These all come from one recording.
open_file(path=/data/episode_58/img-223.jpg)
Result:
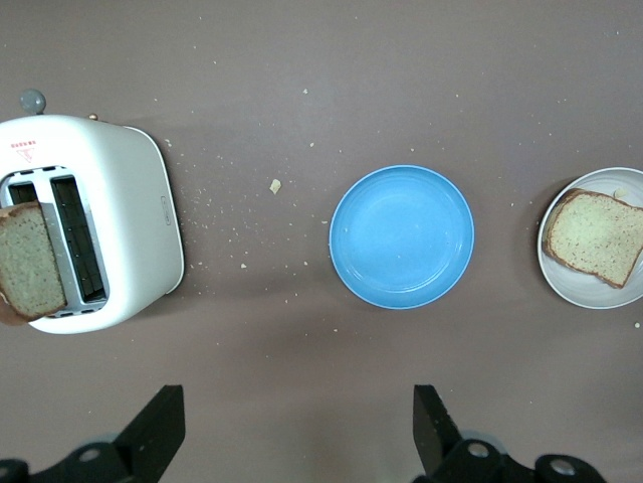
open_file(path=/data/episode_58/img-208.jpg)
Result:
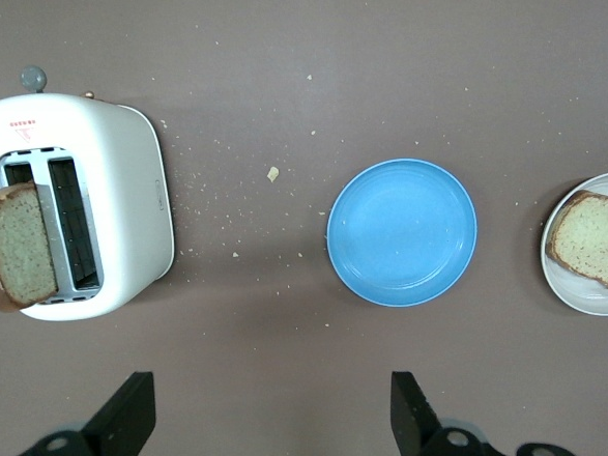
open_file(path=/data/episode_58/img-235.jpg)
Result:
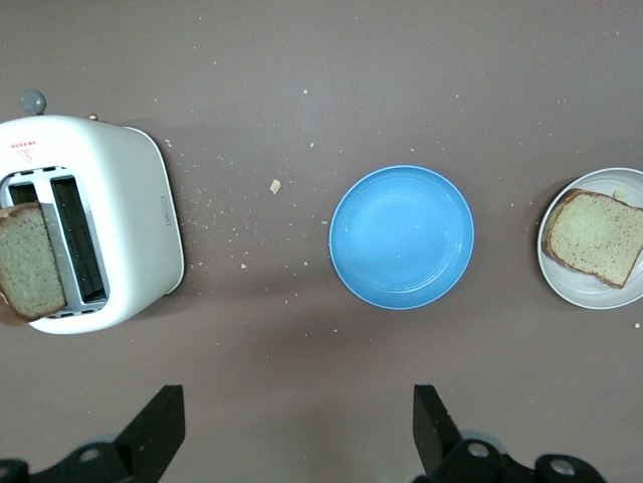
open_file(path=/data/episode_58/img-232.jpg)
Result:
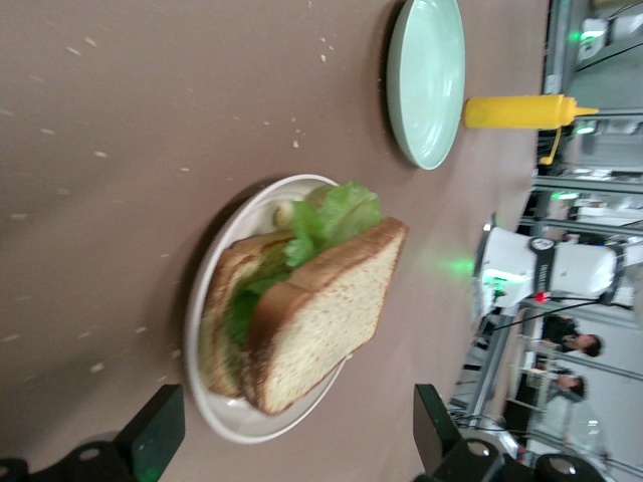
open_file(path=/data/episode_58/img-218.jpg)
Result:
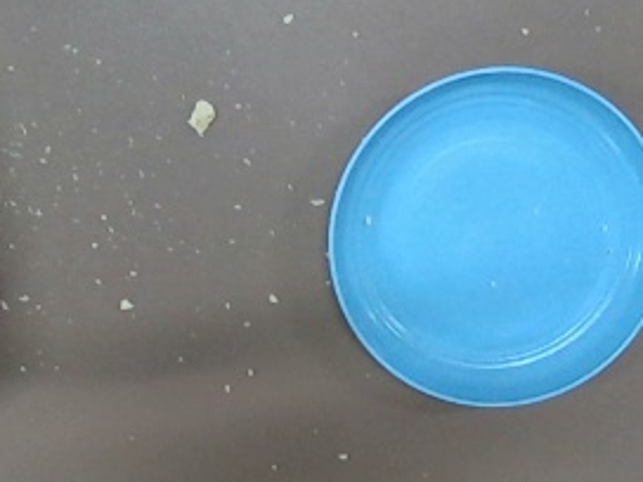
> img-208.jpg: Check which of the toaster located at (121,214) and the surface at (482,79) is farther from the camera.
The surface at (482,79) lies farther out.
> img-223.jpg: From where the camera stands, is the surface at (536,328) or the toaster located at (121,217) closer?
Pretty sure it's the toaster located at (121,217).
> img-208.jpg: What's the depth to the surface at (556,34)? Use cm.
Close to 51.3 centimetres.
